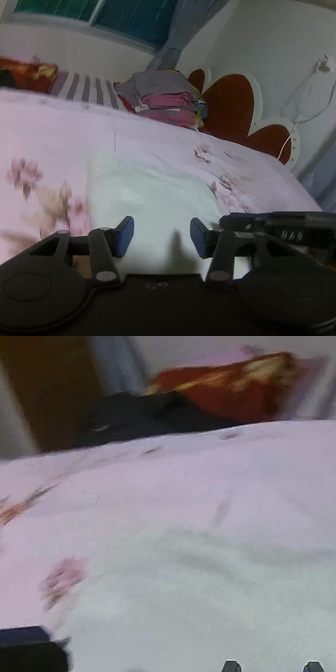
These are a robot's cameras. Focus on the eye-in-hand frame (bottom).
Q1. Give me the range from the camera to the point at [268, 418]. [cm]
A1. About 112.6 centimetres.

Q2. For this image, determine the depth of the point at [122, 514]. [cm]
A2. About 40.7 centimetres.

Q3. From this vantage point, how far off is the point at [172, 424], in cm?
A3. About 114.9 centimetres.

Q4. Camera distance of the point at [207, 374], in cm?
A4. About 146.0 centimetres.

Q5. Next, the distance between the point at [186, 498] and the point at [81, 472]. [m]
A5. About 0.215 metres.

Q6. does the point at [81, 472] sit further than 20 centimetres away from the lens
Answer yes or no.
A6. Yes.

